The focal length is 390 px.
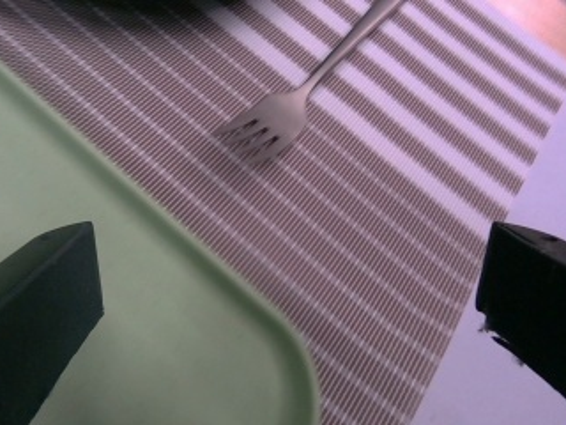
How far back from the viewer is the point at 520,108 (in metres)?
0.22

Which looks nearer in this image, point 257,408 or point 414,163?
point 257,408

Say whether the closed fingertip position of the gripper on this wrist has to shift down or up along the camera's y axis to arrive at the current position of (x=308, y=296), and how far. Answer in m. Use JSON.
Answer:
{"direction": "down", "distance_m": 0.025}

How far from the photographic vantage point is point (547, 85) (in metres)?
0.23

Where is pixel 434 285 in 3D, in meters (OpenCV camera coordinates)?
(0.062, 0.030, 0.164)

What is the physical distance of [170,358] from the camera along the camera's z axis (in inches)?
4.79

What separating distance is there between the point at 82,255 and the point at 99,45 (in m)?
0.12

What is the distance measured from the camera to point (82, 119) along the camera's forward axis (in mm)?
141

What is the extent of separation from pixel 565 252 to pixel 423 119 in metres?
0.13

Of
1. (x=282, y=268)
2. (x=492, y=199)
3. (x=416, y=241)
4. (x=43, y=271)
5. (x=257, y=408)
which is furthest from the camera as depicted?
(x=492, y=199)

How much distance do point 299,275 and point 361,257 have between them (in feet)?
0.09

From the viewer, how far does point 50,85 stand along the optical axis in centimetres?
14.2

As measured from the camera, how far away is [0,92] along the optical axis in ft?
0.43

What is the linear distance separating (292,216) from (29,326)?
0.11m

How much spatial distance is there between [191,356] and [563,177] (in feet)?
0.67

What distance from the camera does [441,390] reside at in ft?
0.49

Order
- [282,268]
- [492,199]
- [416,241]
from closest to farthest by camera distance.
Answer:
1. [282,268]
2. [416,241]
3. [492,199]

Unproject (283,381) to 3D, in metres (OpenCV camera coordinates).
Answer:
(0.000, 0.056, 0.128)

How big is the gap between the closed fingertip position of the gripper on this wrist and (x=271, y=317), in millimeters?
32

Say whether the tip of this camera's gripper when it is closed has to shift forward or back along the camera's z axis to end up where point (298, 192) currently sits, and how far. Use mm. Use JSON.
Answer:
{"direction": "forward", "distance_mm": 46}

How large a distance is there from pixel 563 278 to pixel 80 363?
0.412ft

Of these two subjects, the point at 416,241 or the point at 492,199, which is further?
the point at 492,199

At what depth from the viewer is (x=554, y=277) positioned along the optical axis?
7.7 cm

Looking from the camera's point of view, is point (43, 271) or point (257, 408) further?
point (257, 408)

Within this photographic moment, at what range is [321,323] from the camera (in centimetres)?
14.4

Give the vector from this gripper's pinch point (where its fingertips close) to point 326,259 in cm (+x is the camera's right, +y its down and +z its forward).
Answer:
(1.7, 1.2, 4.0)

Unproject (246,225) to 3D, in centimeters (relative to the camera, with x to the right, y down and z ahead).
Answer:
(-1.4, 0.5, 14.7)
